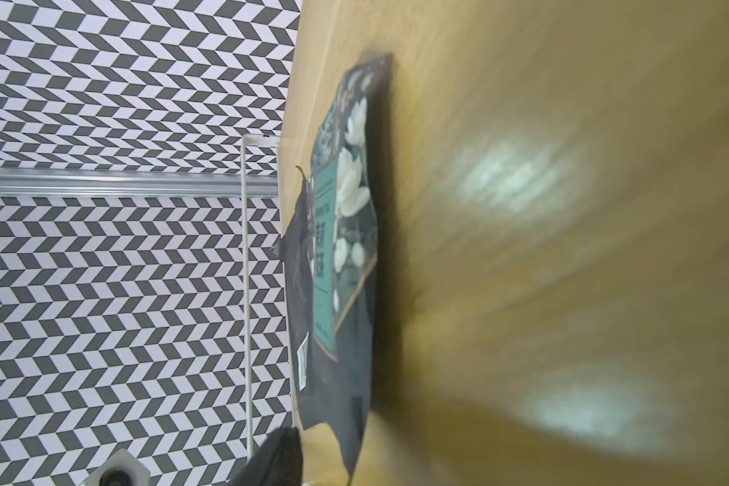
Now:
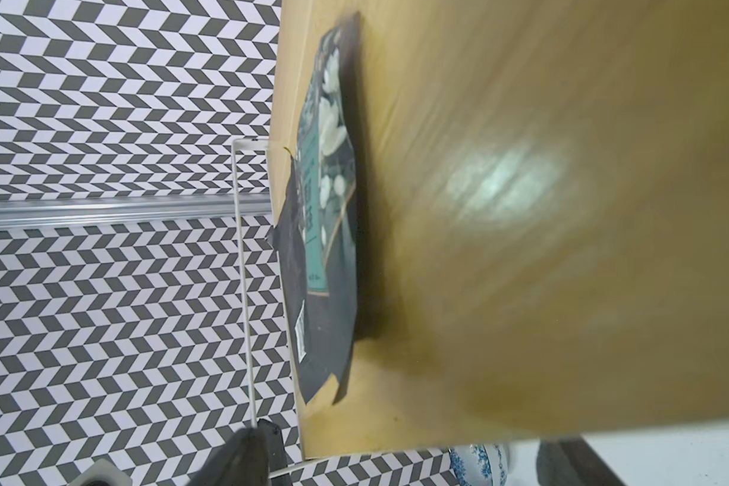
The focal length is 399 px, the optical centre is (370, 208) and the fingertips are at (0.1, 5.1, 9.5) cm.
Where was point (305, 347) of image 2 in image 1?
[307, 378]
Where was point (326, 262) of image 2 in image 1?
[337, 328]
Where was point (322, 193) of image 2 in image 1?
[338, 254]
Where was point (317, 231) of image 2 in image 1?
[329, 288]
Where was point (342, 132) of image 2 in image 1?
[364, 194]
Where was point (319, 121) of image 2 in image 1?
[338, 169]
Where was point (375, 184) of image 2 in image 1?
[399, 258]
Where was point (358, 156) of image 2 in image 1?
[381, 222]
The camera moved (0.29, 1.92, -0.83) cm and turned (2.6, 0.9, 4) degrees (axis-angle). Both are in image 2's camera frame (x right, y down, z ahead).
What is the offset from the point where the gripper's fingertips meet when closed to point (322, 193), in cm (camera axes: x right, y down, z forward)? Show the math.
Same point in image 1: (338, 254)
Lens distortion: small
With the camera's turn undone = (338, 254) rotated by (-2.6, -0.9, -4) degrees = (335, 275)
Disparity in y = 275 - 193 = 82 px
Pixels from centre = 275 - 208 = 67 px
Depth = (focal length * move down - pixels from centre * move ahead) / disparity = (399 * 1.92 - 67 * (-0.83)) / 82 = (766.08 - (-55.61)) / 82 = 821.69 / 82 = 10.0 cm
Right of the camera = (x - centre x) * depth / focal length = (322 - 370) * 10.0 / 399 = -1.2 cm
Down from the camera = (y - centre y) * depth / focal length = (193 - 208) * 10.0 / 399 = -0.4 cm
Offset = (right, down, depth) - fingertips = (-1.2, -0.4, 10.0) - (0.1, 5.1, 9.5) = (-1.3, -5.5, 0.5) cm
Would the fingertips close on that exact spot? no
